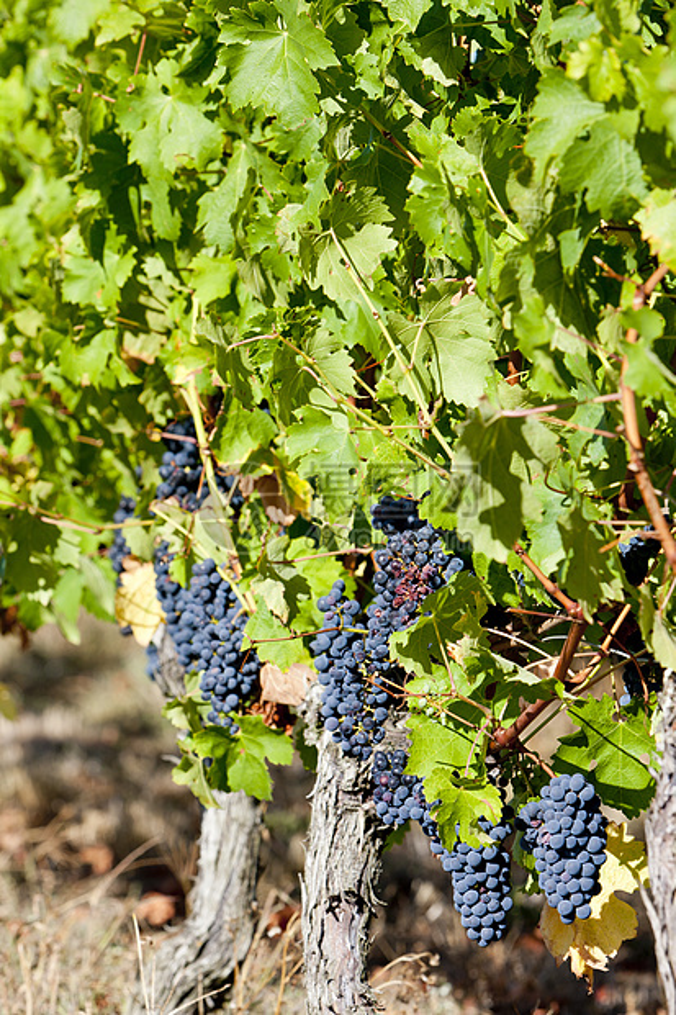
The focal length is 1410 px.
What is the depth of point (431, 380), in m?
1.105
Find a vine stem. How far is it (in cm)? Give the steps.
Location: (393, 349)
Endpoints: (331, 230), (450, 459)
Size in pixels = √((450 - 331)² + (459 - 230)²) = 258 px
Actual size ≈ 19.8 cm
Depth = focal length · actual size / size in pixels = 1410 · 19.8 / 258 = 108.2 cm
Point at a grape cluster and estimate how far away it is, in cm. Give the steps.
Location: (372, 631)
Endpoints: (336, 742), (414, 503)
Size in pixels = √((414 - 336)² + (742 - 503)²) = 251 px
Actual size ≈ 21.1 cm
Depth = focal length · actual size / size in pixels = 1410 · 21.1 / 251 = 118.5 cm
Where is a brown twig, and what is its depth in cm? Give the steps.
Location: (542, 703)
Endpoints: (500, 750), (586, 622)
Size in pixels = √((586 - 500)² + (750 - 622)²) = 154 px
Actual size ≈ 12.1 cm
Depth = focal length · actual size / size in pixels = 1410 · 12.1 / 154 = 110.8 cm
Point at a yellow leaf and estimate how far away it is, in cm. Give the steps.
Location: (603, 911)
Endpoints: (572, 968), (639, 840)
Size in pixels = √((639 - 572)² + (968 - 840)²) = 144 px
Actual size ≈ 11.6 cm
Depth = focal length · actual size / size in pixels = 1410 · 11.6 / 144 = 113.6 cm
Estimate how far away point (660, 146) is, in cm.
89.4
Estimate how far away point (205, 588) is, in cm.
134.1
